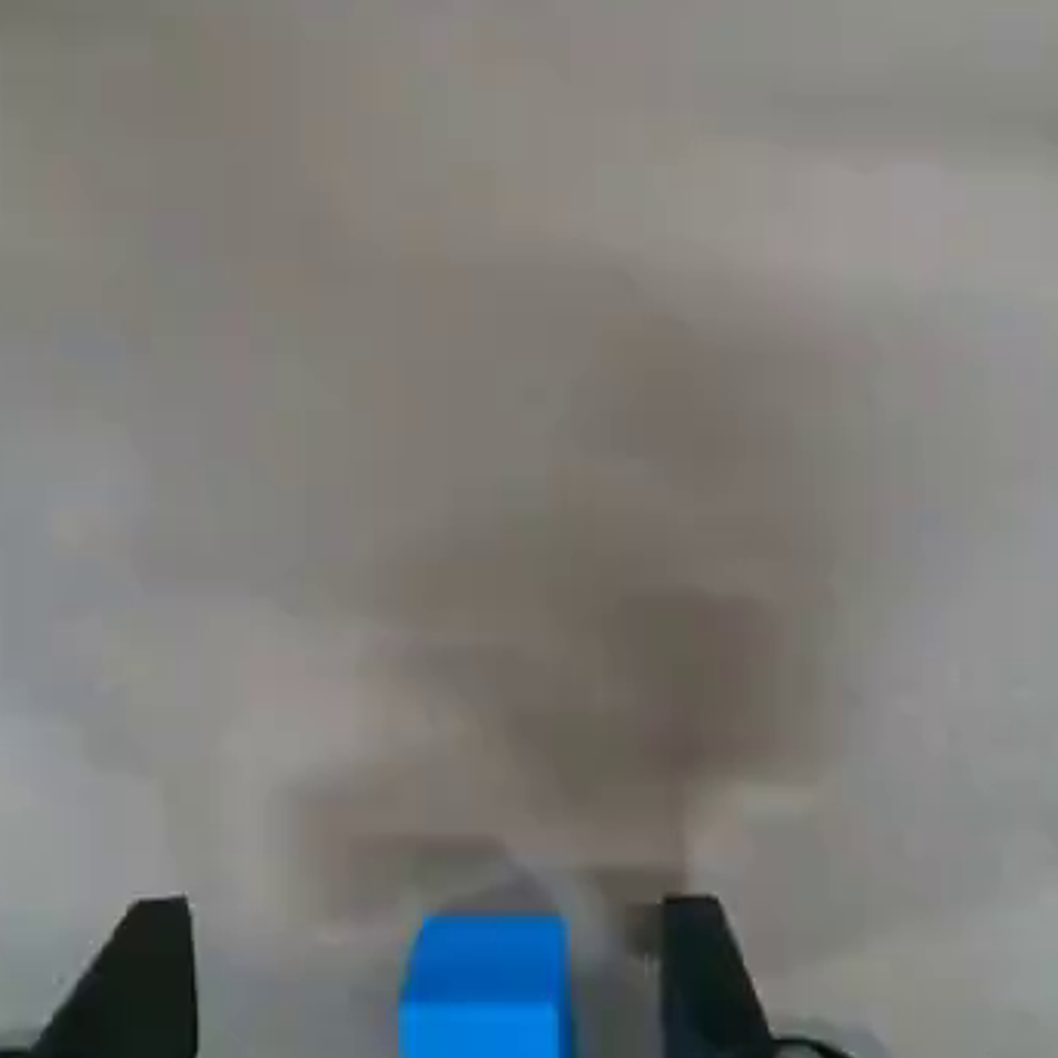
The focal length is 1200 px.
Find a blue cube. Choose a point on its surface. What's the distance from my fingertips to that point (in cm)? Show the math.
Where the fingertips would meet: at (435, 932), depth ~ 15.6 cm
Blue cube: at (488, 1047), depth ~ 13.7 cm
Ahead = object depth - fingertip depth = 13.7 - 15.6 = -1.9 cm
Right of the fingertips ~ 0.7 cm
Down from the fingertips ~ 0.7 cm
Distance = sqrt(ahead**2 + right**2 + down**2) = sqrt((-1.9)**2 + 0.7**2 + 0.7**2) = 2.1 cm
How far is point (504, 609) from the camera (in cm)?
15.0
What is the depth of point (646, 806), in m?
0.154
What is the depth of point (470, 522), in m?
0.148
